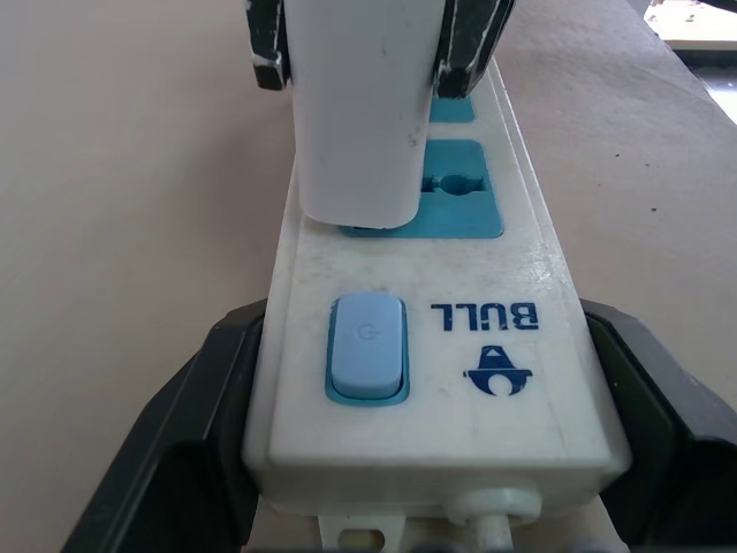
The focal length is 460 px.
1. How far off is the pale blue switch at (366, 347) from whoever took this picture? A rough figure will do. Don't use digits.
Seventy-four millimetres
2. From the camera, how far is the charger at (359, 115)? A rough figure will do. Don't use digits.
Seventy-five millimetres
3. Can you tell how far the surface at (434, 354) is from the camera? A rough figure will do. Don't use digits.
Seventy-seven millimetres
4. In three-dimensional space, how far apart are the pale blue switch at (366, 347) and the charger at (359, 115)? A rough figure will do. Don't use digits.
Thirty-eight millimetres
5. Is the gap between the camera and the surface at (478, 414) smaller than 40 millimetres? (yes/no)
No
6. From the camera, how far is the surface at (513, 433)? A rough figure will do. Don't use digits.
Sixty-nine millimetres
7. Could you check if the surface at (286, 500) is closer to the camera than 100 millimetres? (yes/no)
Yes
